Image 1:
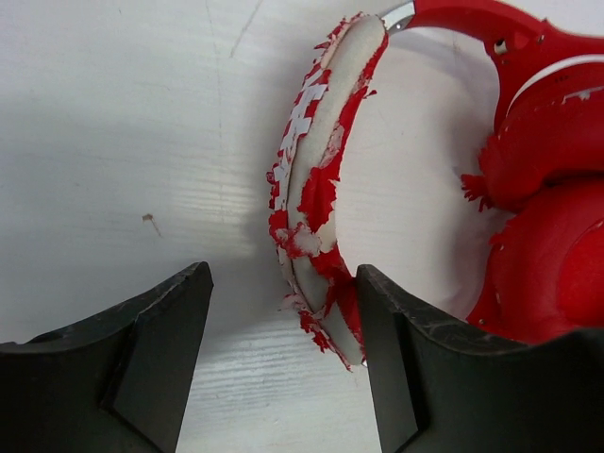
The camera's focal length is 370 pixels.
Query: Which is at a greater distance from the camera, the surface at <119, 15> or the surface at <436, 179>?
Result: surface at <436, 179>
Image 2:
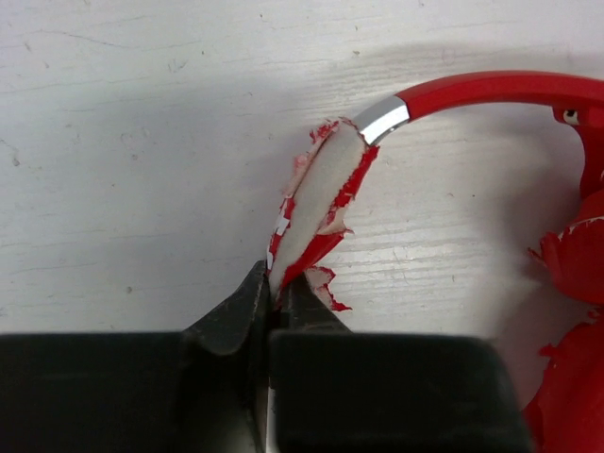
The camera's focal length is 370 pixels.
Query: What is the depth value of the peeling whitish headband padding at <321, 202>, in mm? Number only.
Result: 107
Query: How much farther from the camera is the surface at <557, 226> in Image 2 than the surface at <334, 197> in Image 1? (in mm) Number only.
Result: 23
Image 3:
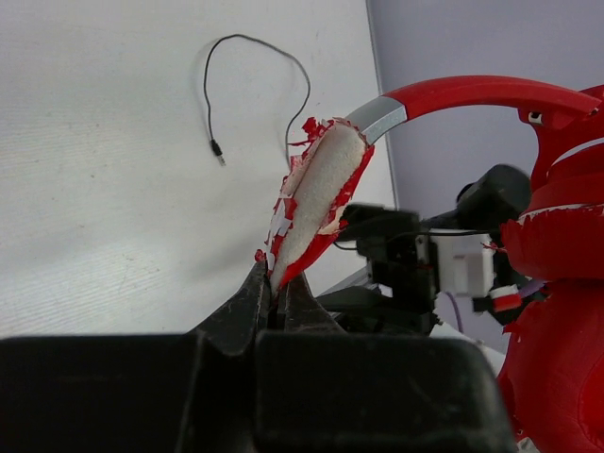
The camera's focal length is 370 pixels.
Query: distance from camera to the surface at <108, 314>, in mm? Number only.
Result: 371
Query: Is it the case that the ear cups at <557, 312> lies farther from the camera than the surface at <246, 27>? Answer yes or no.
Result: No
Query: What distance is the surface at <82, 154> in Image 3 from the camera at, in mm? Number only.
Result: 351
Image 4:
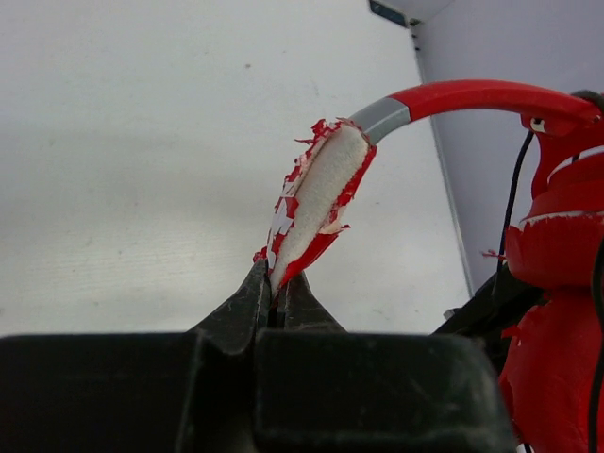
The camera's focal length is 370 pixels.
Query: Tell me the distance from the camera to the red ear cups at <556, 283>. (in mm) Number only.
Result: 141
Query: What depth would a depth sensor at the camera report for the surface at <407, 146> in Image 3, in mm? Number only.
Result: 799
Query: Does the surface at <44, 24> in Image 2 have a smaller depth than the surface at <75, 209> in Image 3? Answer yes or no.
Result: Yes
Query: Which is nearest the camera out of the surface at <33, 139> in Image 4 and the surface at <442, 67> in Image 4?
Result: surface at <33, 139> in Image 4
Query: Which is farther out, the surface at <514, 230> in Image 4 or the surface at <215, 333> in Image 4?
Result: surface at <514, 230> in Image 4
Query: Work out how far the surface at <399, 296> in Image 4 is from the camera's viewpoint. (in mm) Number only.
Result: 549
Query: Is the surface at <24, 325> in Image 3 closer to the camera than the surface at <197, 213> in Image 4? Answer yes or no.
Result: Yes
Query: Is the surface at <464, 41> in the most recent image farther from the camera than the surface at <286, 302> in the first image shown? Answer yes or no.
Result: Yes
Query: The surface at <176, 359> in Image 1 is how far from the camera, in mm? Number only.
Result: 113
